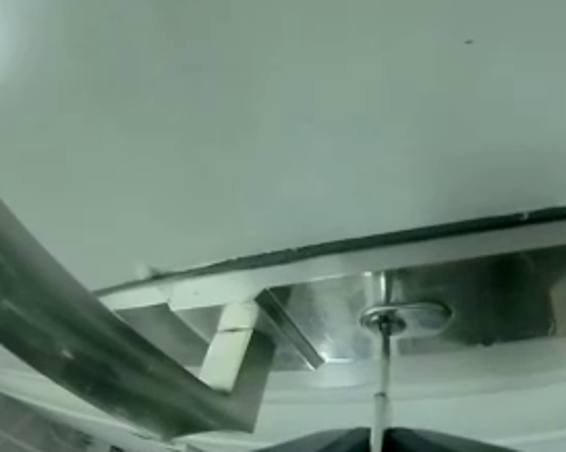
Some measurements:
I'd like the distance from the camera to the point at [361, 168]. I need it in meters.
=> I'd estimate 0.095 m.
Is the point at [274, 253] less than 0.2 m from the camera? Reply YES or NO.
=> YES.
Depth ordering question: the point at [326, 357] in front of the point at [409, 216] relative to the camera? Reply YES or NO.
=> NO.
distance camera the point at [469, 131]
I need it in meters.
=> Estimated at 0.077 m.
